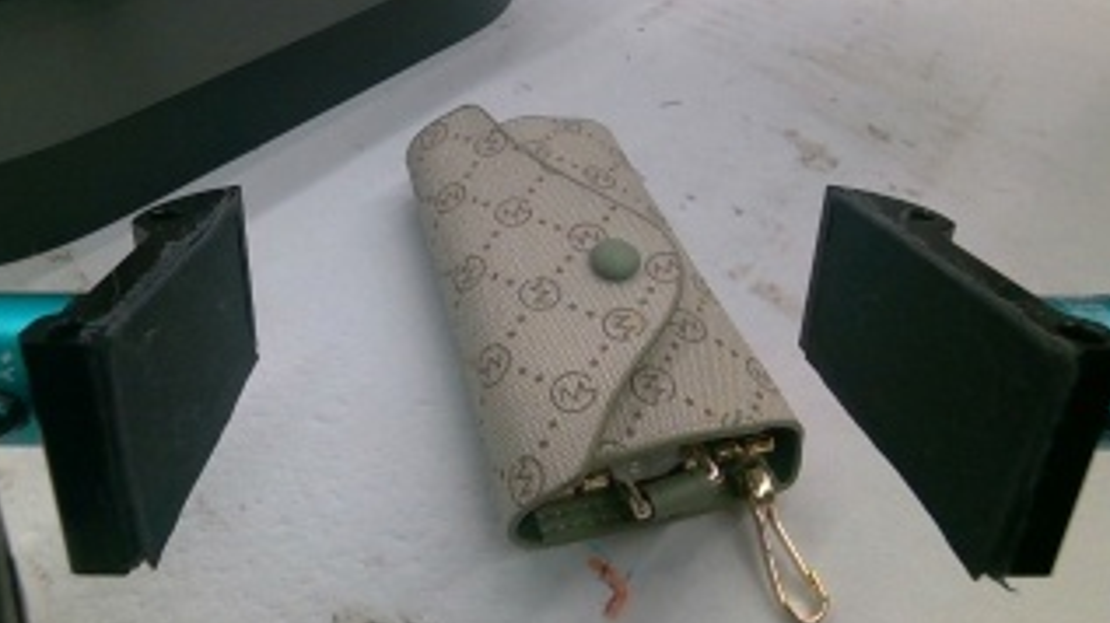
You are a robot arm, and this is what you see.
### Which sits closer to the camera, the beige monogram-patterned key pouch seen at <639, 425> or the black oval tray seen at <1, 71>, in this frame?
The beige monogram-patterned key pouch is the nearer one.

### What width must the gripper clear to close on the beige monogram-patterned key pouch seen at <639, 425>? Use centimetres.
Roughly 5.4 centimetres.

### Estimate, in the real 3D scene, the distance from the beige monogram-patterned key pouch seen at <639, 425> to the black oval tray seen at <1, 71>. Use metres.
roughly 0.230 metres

